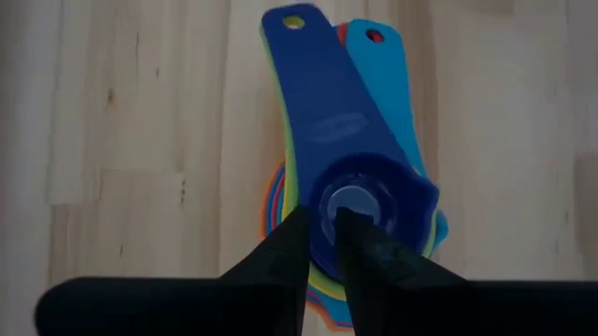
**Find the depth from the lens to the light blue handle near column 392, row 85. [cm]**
13.3 centimetres

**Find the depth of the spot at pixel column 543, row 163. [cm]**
21.7 centimetres

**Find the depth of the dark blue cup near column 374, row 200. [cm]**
12.5 centimetres

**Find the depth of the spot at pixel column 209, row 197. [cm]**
17.9 centimetres

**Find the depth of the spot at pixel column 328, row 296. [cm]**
11.4 centimetres

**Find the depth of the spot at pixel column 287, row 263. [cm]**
6.4 centimetres

